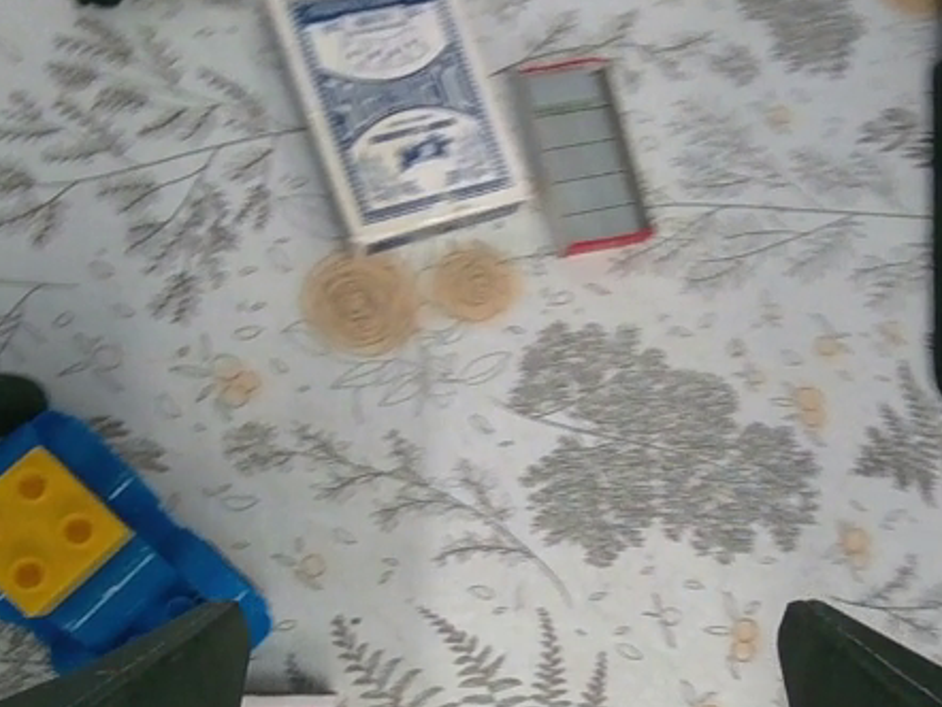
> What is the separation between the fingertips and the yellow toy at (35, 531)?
151 mm
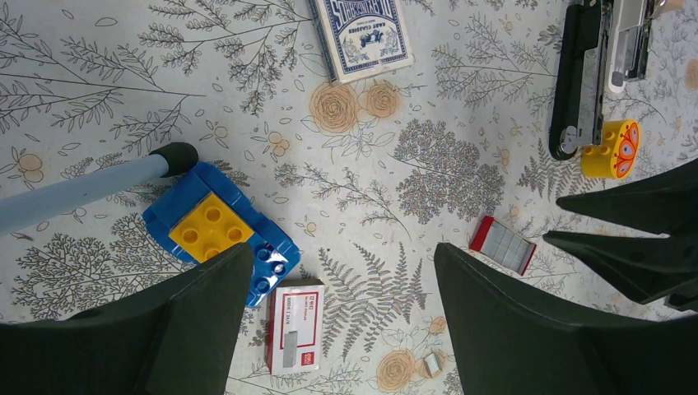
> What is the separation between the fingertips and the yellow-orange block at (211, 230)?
83 mm
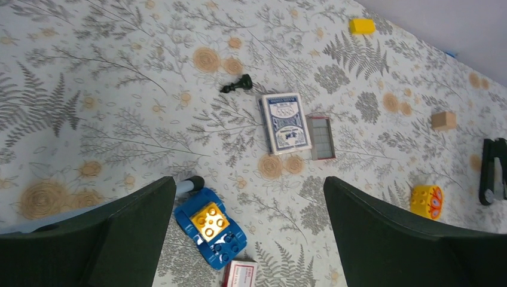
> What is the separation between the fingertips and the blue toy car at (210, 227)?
163 mm
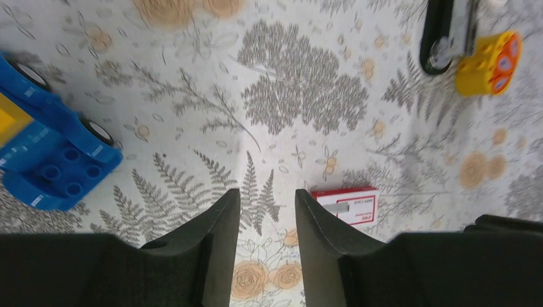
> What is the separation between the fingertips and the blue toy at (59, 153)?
134 mm
